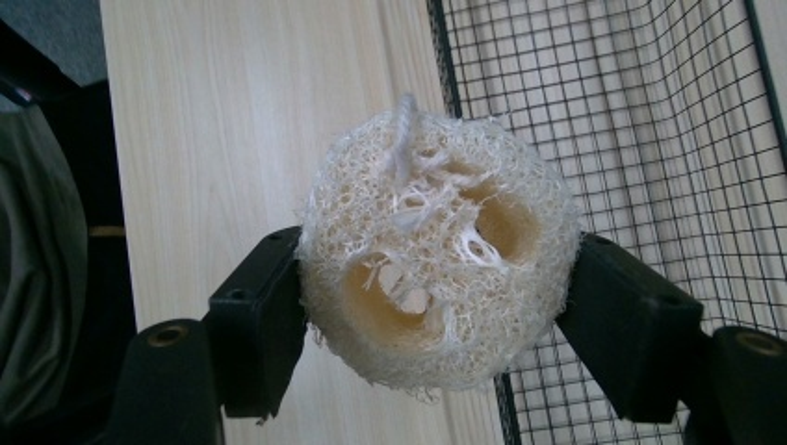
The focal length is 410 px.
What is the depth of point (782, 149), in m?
0.187
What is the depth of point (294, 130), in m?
0.287
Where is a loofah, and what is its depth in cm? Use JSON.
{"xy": [438, 247], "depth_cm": 7.1}
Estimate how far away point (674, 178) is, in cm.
26.0
